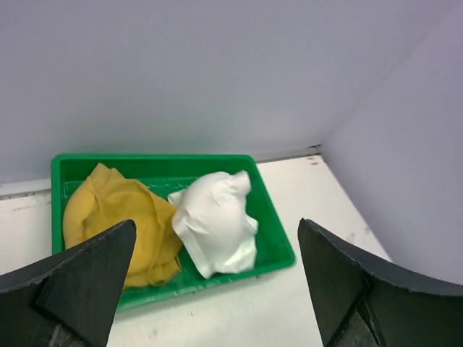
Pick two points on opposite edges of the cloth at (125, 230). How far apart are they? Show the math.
Physical span ≈ 19.2 cm
Endpoints: (72, 194), (179, 266)
Span in the image = √((179 - 72)² + (266 - 194)²) = 129 px
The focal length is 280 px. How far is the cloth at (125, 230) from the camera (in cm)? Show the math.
Depth = focal length · physical span / span in the image = 280 · 19.2 / 129 = 41.7 cm
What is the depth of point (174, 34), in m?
0.357
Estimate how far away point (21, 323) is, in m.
0.065
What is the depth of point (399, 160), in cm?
70.7
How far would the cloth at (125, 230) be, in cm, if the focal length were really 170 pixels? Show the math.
Depth = focal length · physical span / span in the image = 170 · 19.2 / 129 = 25.3 cm
